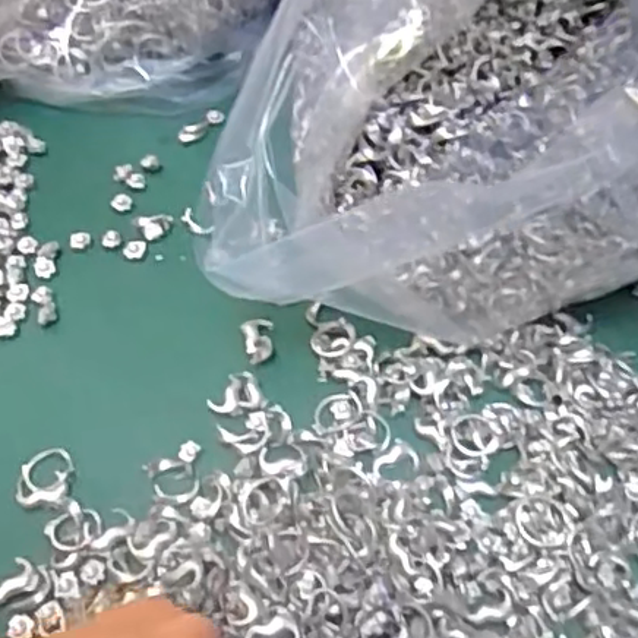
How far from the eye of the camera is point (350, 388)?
37.5 cm

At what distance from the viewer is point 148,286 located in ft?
1.362

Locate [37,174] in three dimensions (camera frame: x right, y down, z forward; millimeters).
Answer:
(-145, -74, 451)

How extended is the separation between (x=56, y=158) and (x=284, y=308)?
0.513 ft

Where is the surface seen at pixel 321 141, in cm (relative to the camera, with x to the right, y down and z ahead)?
(0.2, -8.5, 41.0)

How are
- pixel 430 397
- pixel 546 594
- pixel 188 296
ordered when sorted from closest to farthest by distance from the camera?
pixel 546 594 < pixel 430 397 < pixel 188 296

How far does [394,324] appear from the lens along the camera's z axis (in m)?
0.393

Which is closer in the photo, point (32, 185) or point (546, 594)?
point (546, 594)

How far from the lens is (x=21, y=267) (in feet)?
1.357

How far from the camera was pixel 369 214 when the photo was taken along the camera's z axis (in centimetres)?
39.8

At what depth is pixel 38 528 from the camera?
0.341 m

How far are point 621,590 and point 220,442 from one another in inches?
6.75

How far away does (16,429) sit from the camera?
36.7cm

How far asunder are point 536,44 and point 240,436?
0.766 ft

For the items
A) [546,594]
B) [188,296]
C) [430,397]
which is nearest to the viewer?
[546,594]

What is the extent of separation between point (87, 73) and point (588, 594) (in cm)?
35.9

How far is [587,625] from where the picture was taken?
12.46 inches

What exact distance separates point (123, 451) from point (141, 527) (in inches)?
1.41

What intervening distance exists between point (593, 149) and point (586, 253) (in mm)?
50

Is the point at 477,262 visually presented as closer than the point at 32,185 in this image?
Yes

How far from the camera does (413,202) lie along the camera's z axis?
39.3 cm

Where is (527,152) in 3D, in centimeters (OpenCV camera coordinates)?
(9.7, -7.6, 39.0)
